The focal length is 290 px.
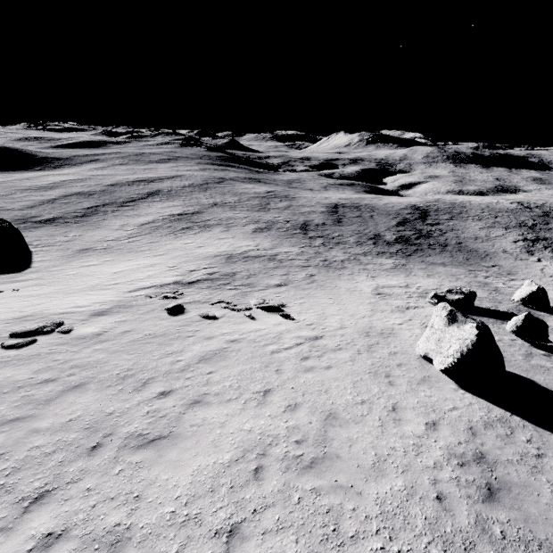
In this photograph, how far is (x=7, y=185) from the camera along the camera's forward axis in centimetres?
7832

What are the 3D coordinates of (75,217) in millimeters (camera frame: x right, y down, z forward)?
(-37673, -11122, 53672)

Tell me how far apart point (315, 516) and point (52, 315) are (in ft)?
54.2

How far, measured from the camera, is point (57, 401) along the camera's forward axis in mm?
8711

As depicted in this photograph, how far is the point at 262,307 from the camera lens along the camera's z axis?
1767 centimetres

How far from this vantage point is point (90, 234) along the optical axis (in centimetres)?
4570

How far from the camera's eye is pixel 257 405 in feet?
29.1

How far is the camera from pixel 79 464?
265 inches

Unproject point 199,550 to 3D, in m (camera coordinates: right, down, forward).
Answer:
(-1.40, 4.97, 5.19)

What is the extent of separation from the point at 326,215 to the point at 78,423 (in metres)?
52.0

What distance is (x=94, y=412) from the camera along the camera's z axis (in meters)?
8.34

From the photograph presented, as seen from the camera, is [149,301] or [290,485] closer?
[290,485]

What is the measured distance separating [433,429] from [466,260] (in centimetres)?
3896

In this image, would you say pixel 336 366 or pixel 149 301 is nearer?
pixel 336 366

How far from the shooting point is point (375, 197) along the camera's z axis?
79.7m

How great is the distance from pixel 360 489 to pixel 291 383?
13.0 feet

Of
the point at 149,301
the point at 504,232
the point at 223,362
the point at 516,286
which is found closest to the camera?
the point at 223,362

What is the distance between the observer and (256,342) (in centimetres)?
1296

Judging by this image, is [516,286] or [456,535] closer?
[456,535]

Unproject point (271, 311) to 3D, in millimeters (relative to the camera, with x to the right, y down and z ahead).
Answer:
(-300, 2167, 17588)

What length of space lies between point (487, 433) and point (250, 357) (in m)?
8.07

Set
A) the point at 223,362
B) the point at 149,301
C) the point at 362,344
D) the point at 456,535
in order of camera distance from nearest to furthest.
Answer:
1. the point at 456,535
2. the point at 223,362
3. the point at 362,344
4. the point at 149,301

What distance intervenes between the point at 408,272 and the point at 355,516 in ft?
99.1
